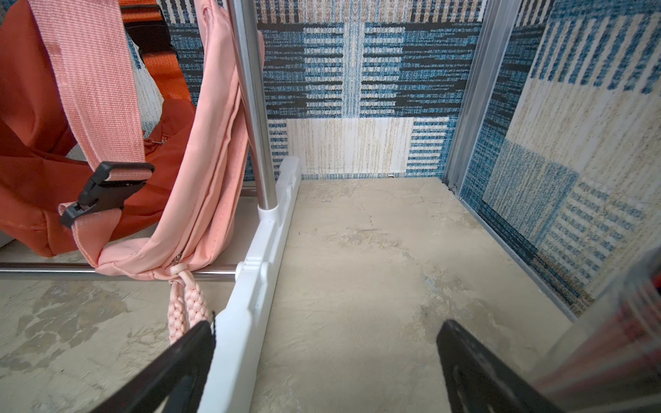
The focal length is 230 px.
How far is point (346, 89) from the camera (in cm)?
44.0
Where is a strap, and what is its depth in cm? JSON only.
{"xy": [145, 24], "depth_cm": 27.4}
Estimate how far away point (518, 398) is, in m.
0.060
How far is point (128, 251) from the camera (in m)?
0.198
